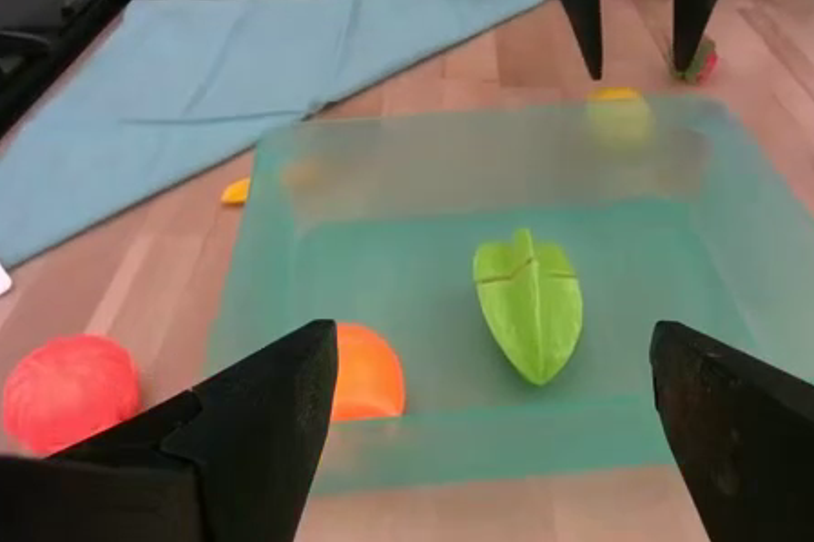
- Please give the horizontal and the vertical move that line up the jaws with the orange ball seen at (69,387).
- 16.6 centimeters left; 8.3 centimeters down
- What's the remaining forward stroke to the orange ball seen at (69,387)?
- 11.0 centimeters
